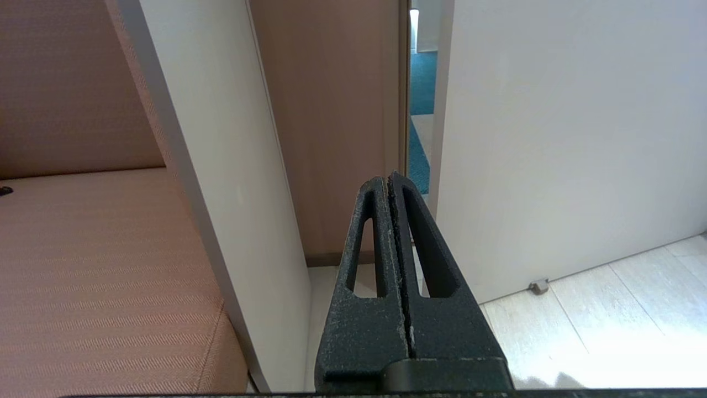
In camera coordinates, the upholstered bench seen at (94,265) has a depth of 0.509 meters.
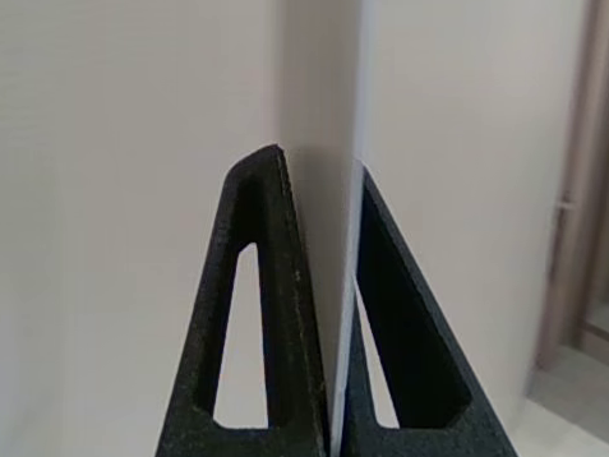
In camera coordinates, the point at (132,206) has a depth of 0.259 meters.
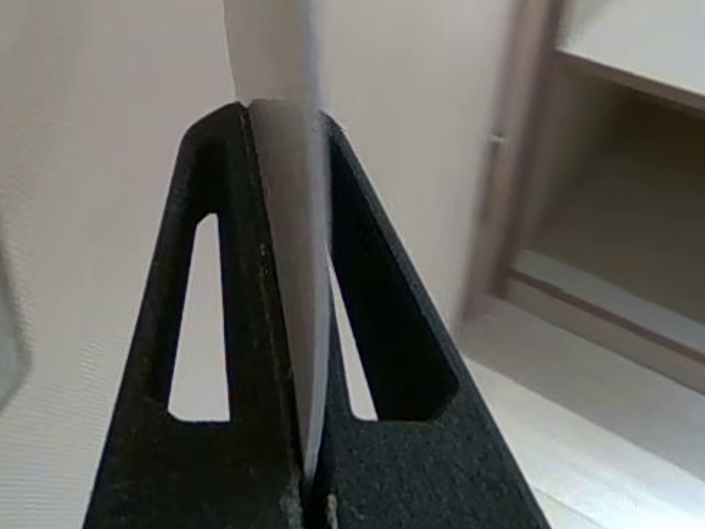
In camera coordinates, the point at (19,26) has a depth of 0.189 meters.
